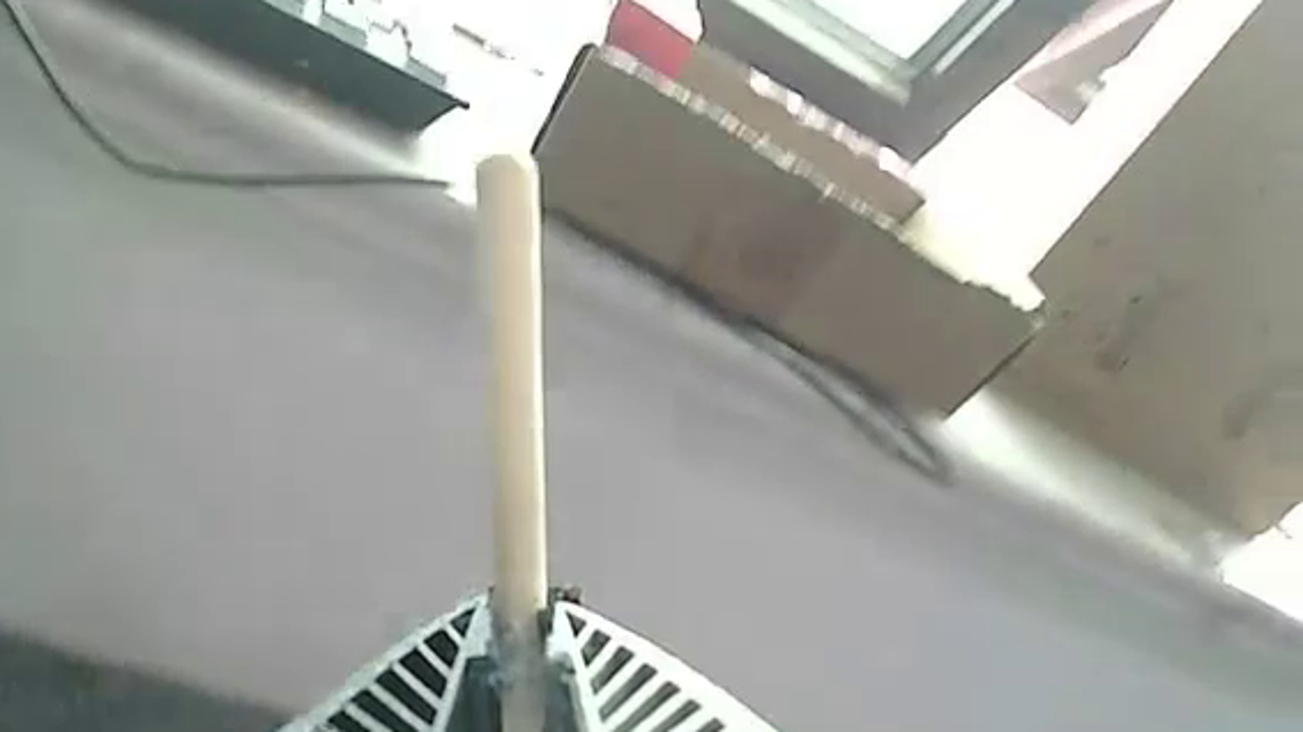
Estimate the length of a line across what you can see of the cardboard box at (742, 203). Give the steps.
Real span ≈ 17.4 cm
Endpoints: (560, 105), (1014, 350)
Span in the image = √((1014 − 560)² + (350 − 105)²) = 516 px
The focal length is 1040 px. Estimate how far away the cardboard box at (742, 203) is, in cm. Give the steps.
Distance from the camera = focal length × real span / span in the image = 1040 × 17.4 / 516 = 35.1 cm
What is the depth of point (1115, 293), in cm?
42.7
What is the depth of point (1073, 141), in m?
0.45
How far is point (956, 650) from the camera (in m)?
0.49
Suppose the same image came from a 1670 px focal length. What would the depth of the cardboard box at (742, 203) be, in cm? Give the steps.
Distance from the camera = focal length × real span / span in the image = 1670 × 17.4 / 516 = 56.3 cm
